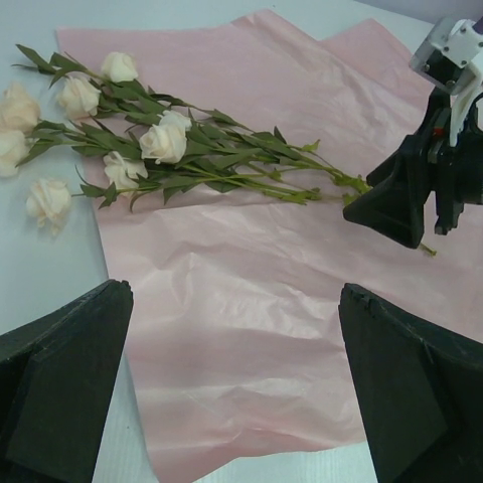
Q: If you push the small cream rose seen at (78, 96) toward the centre of the photo, on which side of it are you, left or right?
A: left
Q: Suppose the image is cut in two down the middle and only the left piece is saved. Is the small cream rose seen at (78, 96) in the saved piece?
A: yes
